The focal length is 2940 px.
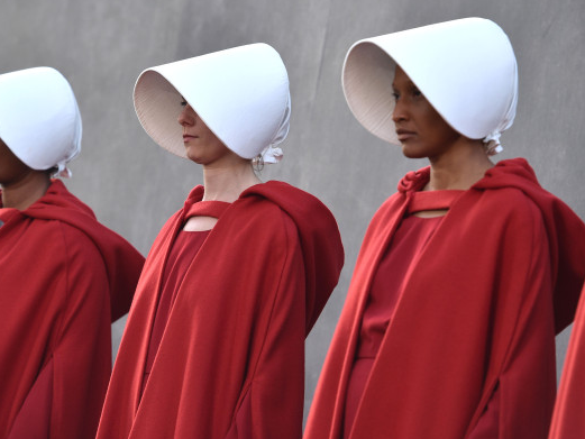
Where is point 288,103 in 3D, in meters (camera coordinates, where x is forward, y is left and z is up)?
(8.23, 0.01, 0.32)

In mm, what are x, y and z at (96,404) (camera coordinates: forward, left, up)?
(8842, 591, -558)

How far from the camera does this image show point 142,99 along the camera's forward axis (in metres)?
9.07

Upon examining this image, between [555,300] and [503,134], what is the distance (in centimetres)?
334

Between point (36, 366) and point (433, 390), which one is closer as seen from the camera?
point (433, 390)

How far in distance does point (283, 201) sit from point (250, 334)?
415mm

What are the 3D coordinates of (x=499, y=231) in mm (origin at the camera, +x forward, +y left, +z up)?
(6644, -466, -28)

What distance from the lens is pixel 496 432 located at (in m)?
6.34

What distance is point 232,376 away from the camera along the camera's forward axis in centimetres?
747

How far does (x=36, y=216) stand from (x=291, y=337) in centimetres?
166

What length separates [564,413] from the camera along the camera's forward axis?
5940 millimetres

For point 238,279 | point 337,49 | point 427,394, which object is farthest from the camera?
point 337,49

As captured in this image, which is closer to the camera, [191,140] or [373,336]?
[373,336]

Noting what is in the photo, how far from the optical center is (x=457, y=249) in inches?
264

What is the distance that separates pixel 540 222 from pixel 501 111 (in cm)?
51

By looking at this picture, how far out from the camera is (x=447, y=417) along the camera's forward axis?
6.43 m

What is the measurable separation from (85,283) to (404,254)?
6.34ft

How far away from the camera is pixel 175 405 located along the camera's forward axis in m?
7.61

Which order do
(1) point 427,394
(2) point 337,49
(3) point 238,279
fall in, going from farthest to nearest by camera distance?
(2) point 337,49
(3) point 238,279
(1) point 427,394

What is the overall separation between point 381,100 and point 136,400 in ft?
3.46

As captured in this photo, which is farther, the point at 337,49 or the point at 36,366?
the point at 337,49

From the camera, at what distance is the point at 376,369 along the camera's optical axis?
21.8ft

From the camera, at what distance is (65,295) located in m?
8.77
